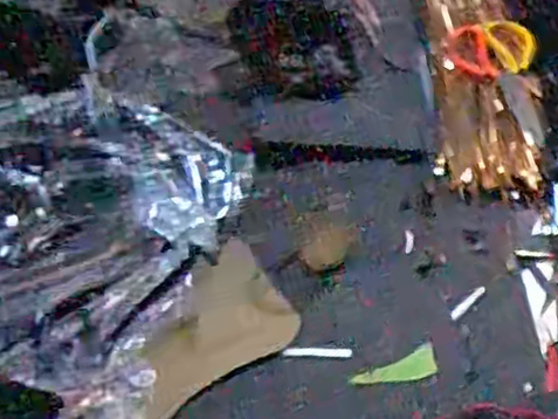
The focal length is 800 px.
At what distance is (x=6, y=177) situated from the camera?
2.803ft

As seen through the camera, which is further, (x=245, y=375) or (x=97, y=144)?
(x=97, y=144)

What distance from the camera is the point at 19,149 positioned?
84.5 cm

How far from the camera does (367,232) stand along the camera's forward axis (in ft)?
2.69

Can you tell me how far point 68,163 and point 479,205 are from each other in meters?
0.41

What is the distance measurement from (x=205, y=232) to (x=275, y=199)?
2.94 inches

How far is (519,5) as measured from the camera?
41.18 inches

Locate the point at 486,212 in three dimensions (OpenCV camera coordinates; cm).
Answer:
(21.7, 0.4, 82.8)

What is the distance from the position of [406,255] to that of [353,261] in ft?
0.17

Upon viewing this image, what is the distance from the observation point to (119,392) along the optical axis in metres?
0.77

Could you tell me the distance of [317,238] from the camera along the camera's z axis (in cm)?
82.1

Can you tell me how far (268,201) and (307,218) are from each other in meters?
0.04

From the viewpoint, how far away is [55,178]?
0.86 meters

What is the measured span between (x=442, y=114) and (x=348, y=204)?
0.541 feet

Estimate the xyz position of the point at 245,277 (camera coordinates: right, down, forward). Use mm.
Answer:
(-27, 65, 812)

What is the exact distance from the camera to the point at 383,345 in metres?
0.75

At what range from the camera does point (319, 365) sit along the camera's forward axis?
74.9 cm

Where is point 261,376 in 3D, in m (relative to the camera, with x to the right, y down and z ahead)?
(-0.010, 0.147, 0.753)

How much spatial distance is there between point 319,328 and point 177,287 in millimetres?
134
